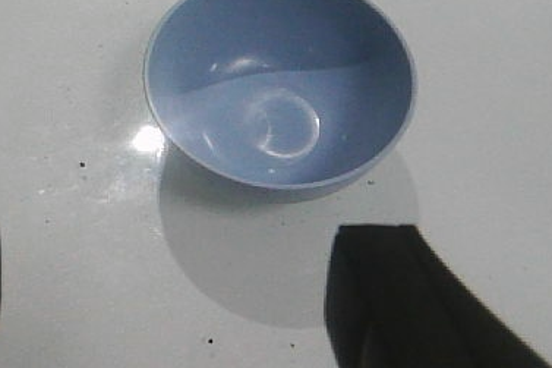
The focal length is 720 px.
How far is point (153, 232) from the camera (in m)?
0.372
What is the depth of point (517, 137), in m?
0.395
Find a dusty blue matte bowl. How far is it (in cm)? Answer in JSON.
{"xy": [278, 78], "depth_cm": 41.6}
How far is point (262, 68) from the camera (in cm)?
41.9
